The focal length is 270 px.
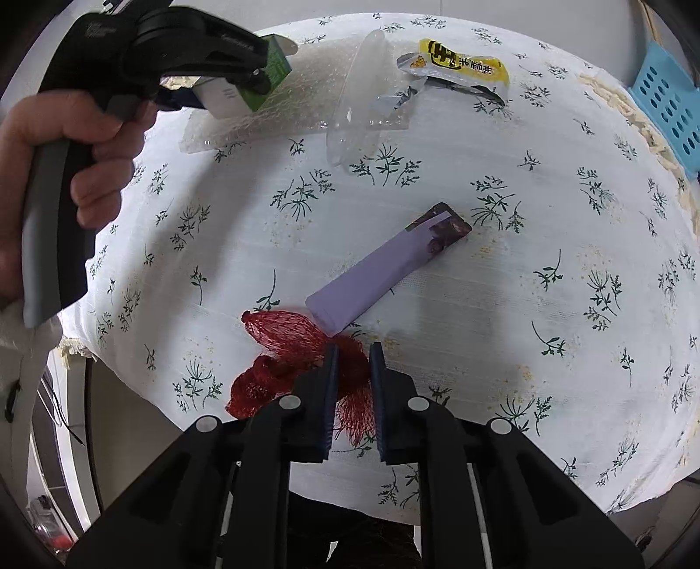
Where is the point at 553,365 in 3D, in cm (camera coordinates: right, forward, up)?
(11.5, 12.1, -4.6)

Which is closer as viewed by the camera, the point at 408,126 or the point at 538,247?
the point at 538,247

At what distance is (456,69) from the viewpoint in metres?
0.18

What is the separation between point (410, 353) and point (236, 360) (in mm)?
106

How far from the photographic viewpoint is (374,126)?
18.0 centimetres

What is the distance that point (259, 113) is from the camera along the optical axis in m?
0.21

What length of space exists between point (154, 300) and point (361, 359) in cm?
18.4

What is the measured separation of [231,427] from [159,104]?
235 mm

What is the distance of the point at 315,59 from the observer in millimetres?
223

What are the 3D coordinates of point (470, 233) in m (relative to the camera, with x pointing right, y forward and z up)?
(0.068, 0.149, 0.031)

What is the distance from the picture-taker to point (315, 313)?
0.15 m

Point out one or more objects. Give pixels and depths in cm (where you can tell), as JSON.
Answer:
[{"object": "yellow wrapper", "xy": [459, 70], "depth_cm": 17.7}, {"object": "red mesh net", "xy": [288, 349]}, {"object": "purple sachet", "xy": [384, 272], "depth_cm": 15.0}]

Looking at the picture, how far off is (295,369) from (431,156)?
15.8cm

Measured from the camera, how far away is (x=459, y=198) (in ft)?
0.51

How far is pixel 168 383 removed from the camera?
0.16m

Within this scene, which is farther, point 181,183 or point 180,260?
point 181,183

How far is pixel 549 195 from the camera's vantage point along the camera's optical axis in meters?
0.14

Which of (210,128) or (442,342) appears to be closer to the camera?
(442,342)
